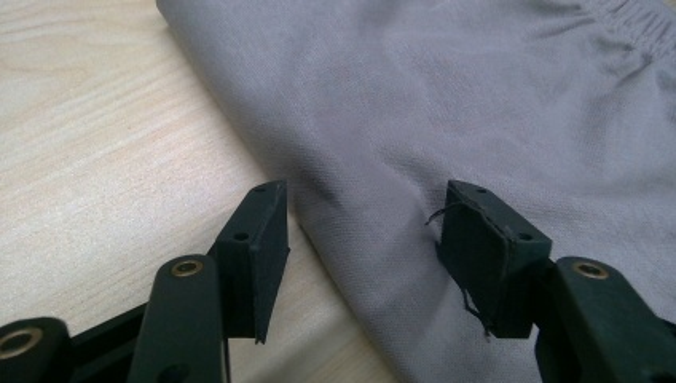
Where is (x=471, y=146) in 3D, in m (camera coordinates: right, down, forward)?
(0.043, -0.015, 0.112)

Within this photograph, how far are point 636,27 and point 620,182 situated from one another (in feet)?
0.29

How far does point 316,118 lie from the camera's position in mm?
98

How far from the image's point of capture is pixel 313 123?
9.7 cm

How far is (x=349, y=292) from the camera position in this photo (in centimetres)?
8.8

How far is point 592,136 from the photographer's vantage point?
12.4 cm

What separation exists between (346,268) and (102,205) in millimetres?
79

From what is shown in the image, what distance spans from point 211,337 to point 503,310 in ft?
0.19

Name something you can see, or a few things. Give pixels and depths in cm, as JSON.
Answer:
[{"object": "fabric", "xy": [480, 104], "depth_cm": 11.9}]

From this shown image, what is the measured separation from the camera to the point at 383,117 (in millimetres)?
108

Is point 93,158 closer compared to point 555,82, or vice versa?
point 93,158

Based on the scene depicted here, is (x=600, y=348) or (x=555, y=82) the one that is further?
(x=555, y=82)

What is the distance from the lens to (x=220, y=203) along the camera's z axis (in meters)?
0.11

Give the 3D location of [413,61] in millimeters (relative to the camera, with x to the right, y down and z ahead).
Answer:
(27, -46, 121)

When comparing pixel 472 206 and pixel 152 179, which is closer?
pixel 472 206

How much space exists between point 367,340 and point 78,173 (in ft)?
0.34

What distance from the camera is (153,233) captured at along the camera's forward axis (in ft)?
0.35

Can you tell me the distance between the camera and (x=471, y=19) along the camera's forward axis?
147 millimetres
